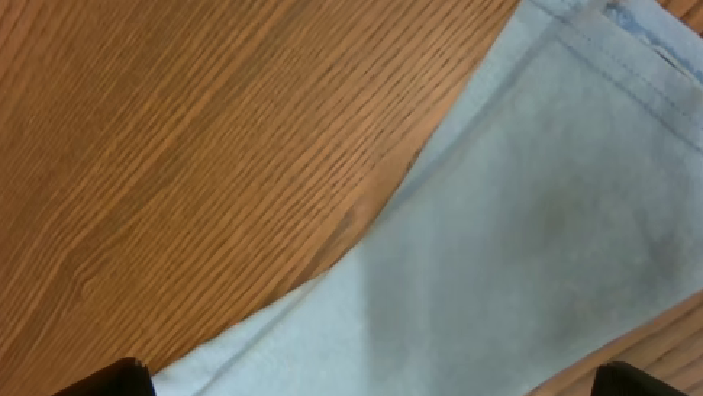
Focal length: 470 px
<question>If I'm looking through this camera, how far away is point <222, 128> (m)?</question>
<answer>About 0.241 m.</answer>
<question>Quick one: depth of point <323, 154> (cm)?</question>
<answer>Close to 22.4 cm.</answer>
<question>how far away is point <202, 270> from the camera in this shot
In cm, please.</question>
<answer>Looks like 25.2 cm.</answer>
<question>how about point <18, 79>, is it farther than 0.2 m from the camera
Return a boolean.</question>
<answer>true</answer>
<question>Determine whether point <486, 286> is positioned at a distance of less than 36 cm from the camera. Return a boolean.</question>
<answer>true</answer>
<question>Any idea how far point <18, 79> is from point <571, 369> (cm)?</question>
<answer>Estimated: 33.4 cm.</answer>
